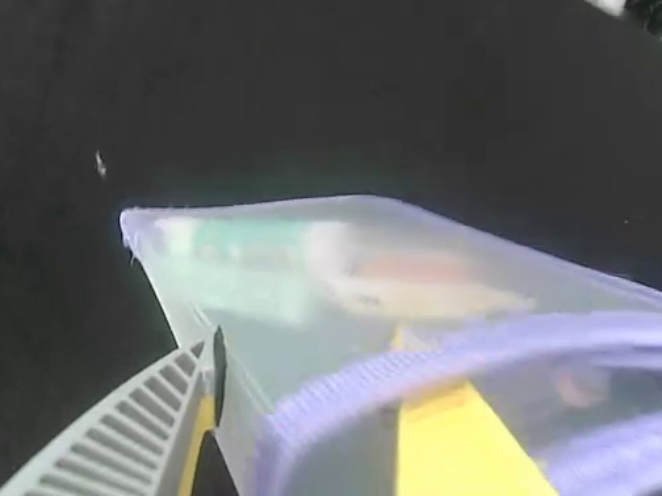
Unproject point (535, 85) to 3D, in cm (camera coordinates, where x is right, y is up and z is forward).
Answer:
(11.2, 8.9, 34.3)

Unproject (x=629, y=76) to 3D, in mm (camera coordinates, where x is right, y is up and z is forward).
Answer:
(170, 98, 359)

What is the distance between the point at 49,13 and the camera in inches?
10.78

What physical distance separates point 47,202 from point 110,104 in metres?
0.055

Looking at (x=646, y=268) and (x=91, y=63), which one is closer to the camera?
(x=91, y=63)

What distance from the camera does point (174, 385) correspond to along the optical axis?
0.111 metres

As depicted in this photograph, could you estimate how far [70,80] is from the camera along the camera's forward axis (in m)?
0.275

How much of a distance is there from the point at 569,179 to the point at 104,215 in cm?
25.1

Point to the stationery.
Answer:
(285,269)

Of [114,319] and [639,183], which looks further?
[639,183]

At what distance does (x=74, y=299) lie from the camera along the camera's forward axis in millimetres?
270

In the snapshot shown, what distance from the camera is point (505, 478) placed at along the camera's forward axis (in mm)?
92

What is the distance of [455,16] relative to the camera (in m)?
0.332

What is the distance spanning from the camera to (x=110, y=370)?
272mm

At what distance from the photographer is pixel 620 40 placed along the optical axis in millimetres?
358

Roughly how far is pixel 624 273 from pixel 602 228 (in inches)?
1.13

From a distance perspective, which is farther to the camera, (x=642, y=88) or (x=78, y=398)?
(x=642, y=88)

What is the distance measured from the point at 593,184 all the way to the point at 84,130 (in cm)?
27.4
